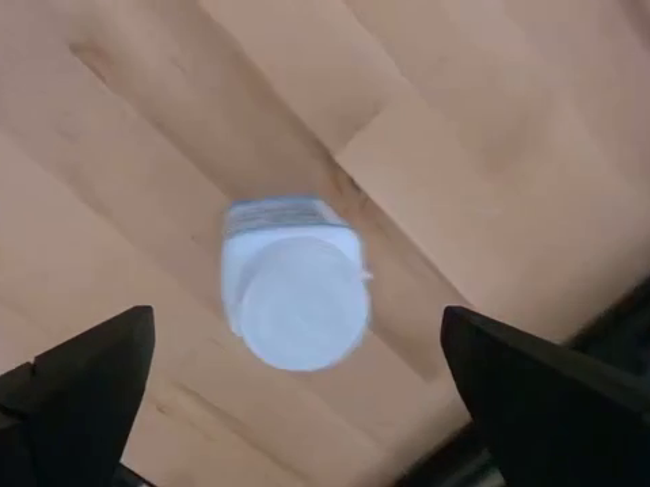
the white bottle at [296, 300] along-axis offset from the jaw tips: 16 millimetres
